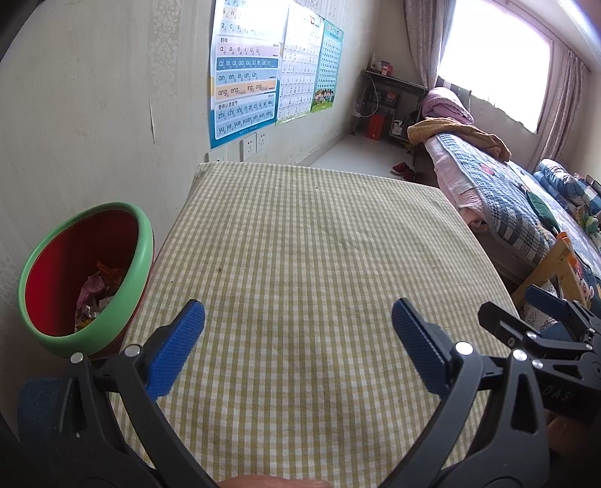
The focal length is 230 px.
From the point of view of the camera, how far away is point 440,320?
0.758 feet

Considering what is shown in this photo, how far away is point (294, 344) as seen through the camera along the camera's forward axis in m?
0.20

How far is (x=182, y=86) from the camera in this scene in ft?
1.43

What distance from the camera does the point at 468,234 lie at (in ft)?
1.22

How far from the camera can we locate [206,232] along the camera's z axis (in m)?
0.30

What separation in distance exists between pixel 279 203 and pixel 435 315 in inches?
11.04

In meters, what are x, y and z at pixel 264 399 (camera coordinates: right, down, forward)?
(-0.029, 0.140, 0.158)

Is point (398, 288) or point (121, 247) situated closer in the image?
point (398, 288)

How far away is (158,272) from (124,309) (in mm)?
70

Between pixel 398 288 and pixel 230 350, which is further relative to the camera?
pixel 398 288

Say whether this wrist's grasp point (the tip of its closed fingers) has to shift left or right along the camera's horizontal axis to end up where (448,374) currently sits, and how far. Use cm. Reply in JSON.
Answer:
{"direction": "right", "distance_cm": 5.0}

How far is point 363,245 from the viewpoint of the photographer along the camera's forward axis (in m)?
0.32

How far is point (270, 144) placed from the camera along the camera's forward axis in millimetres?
962

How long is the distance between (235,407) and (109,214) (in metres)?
0.33

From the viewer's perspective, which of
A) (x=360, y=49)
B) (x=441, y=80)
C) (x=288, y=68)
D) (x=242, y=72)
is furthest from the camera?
(x=441, y=80)

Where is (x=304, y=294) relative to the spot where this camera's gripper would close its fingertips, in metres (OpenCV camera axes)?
(0.006, 0.030, 0.115)

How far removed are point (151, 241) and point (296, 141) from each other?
110.2 cm

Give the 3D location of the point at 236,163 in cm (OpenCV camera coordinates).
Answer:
(-12.9, -14.8, 45.3)

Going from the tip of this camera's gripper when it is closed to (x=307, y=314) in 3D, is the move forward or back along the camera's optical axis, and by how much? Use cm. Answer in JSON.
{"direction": "forward", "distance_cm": 9.7}

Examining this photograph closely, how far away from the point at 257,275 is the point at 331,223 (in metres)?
0.14

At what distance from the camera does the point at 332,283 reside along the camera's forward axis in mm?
261

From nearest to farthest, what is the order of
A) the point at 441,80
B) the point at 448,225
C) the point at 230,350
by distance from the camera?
the point at 230,350 → the point at 448,225 → the point at 441,80

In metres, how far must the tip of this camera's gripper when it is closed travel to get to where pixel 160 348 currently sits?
0.08

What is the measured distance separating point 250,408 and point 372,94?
103.41 inches

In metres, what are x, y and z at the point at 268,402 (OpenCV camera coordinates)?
(-0.026, 0.142, 0.157)

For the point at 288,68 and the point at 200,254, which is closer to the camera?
the point at 200,254

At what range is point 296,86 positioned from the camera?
935mm
